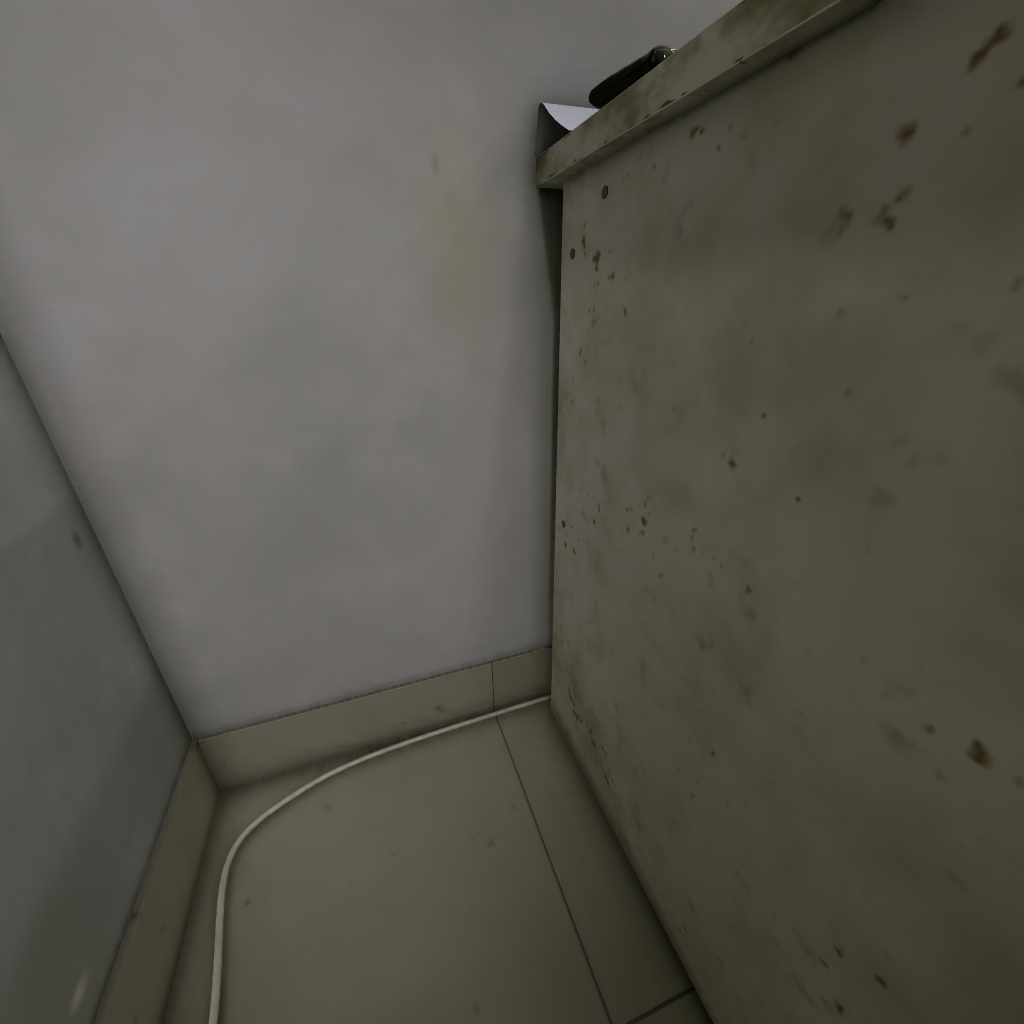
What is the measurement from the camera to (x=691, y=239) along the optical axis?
0.962ft

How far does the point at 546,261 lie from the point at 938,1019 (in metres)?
0.622

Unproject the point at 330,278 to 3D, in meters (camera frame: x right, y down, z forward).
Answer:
(-0.178, -0.229, 0.436)

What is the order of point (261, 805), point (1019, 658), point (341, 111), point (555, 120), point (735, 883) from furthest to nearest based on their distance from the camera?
point (261, 805)
point (555, 120)
point (341, 111)
point (735, 883)
point (1019, 658)

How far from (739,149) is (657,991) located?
0.702m

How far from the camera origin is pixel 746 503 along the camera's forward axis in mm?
284

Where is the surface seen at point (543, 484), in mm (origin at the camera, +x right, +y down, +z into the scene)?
(43, -38, 608)

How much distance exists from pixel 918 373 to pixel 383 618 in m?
0.583

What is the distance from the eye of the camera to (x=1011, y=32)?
148 mm

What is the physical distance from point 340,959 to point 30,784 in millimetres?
346

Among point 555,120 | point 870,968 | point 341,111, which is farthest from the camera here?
point 555,120

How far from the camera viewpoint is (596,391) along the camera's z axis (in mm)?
440

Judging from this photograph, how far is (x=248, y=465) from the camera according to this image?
1.570 ft

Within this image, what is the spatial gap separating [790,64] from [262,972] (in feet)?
2.723

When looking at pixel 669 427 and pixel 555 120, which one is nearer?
pixel 669 427

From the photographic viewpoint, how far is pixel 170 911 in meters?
0.466

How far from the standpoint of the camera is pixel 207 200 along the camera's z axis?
385 millimetres

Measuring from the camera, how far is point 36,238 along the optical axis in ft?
1.182

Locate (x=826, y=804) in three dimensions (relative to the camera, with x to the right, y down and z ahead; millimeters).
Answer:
(186, 173, 263)

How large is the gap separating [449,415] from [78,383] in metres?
0.343

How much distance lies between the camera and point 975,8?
6.09 inches

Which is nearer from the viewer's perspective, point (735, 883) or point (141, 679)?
point (735, 883)
